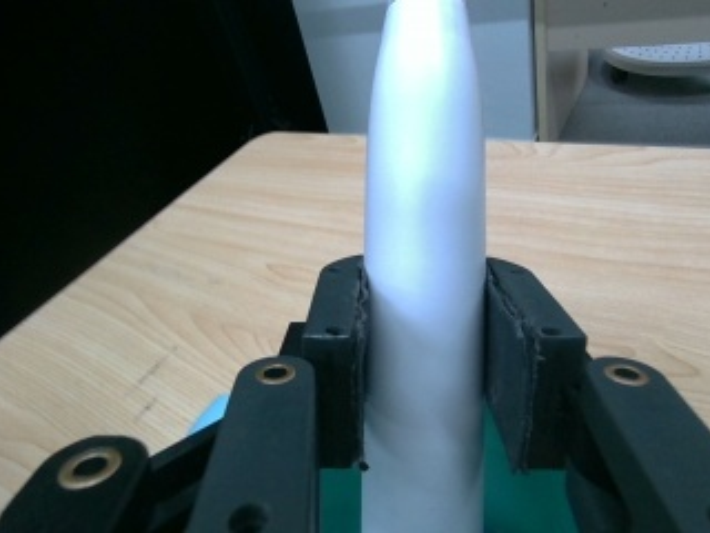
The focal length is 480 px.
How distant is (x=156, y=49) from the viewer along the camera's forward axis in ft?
3.375

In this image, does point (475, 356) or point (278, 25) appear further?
point (278, 25)

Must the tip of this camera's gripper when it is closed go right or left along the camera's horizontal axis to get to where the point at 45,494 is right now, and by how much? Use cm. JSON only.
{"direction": "left", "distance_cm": 4.8}

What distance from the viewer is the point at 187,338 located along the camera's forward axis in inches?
11.90

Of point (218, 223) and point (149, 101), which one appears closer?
point (218, 223)

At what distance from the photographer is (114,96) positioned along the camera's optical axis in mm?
966

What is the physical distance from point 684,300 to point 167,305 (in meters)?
0.307

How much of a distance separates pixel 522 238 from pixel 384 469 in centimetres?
22.9

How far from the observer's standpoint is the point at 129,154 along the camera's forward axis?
101.4 cm

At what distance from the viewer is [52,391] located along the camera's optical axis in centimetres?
30.0

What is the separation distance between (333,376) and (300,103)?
144.5 centimetres

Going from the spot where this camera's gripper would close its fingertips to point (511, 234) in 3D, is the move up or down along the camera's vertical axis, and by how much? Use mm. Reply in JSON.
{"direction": "up", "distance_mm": 26}

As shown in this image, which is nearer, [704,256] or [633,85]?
[704,256]

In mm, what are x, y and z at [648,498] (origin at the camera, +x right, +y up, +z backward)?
(31, -24, -48)

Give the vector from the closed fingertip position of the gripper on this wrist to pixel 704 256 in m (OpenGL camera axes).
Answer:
(0.168, 0.012, -0.130)

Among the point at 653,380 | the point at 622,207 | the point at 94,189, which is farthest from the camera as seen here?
the point at 94,189

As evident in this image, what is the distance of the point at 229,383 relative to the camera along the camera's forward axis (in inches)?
10.45

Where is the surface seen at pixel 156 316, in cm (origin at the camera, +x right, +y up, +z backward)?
(-13.2, -3.3, -32.9)

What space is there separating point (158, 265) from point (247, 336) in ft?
0.424

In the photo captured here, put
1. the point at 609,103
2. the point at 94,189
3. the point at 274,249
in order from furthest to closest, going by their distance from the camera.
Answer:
the point at 609,103 > the point at 94,189 > the point at 274,249

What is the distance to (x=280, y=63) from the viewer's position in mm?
1330

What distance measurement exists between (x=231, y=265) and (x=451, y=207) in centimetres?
28.5

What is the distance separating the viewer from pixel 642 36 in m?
1.079

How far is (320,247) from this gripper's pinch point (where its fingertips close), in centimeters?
22.9

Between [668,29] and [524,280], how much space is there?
50.82 inches

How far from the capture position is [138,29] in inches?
38.77

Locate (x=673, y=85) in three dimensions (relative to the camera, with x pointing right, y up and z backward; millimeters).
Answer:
(1064, 605, -1544)
